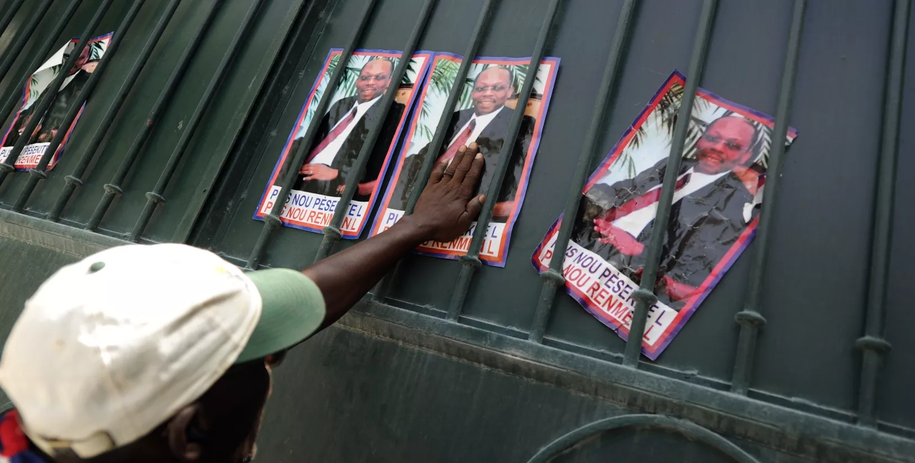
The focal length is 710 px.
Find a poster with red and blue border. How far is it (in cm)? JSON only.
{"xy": [692, 219], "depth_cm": 104.3}
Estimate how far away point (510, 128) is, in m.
1.190
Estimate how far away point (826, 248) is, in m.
0.967
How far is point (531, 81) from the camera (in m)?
1.215
